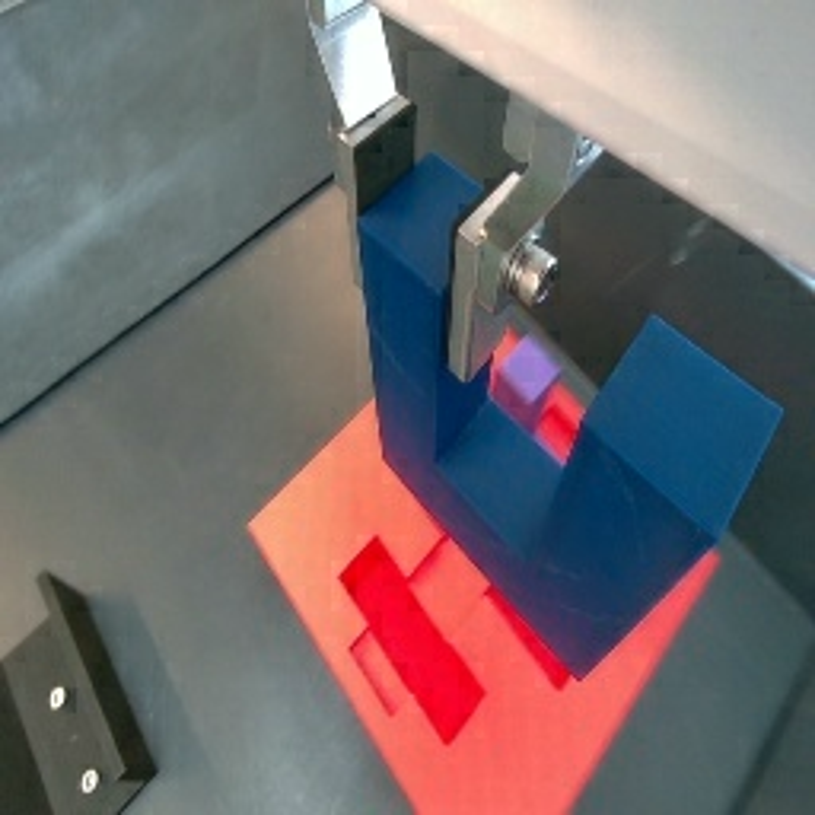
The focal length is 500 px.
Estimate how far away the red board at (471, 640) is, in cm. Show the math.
Actual size: about 24.6 cm
Edge pixels: (262, 550), (630, 710)
Size in pixels = sqrt((630 - 262)^2 + (710 - 550)^2) = 401 px
Distance from the camera = focal length * actual size / size in pixels = 500 * 24.6 / 401 = 30.7 cm
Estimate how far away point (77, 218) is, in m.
0.436
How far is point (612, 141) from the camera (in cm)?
7.1
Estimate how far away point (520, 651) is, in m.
0.314
